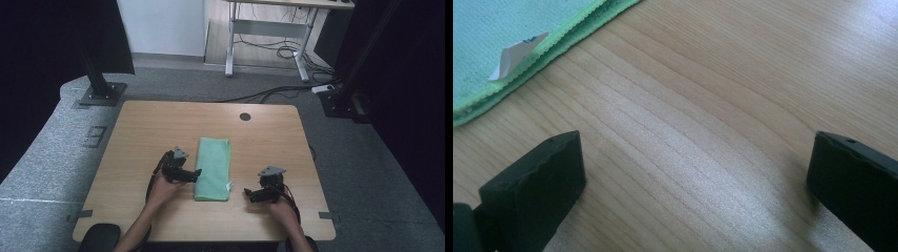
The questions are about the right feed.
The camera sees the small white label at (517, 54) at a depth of 10.2 cm.
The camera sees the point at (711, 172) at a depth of 9.8 cm.
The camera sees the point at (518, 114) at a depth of 11.0 cm.
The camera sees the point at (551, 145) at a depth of 7.1 cm.
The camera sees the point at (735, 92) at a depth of 11.6 cm.
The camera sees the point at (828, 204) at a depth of 7.5 cm.
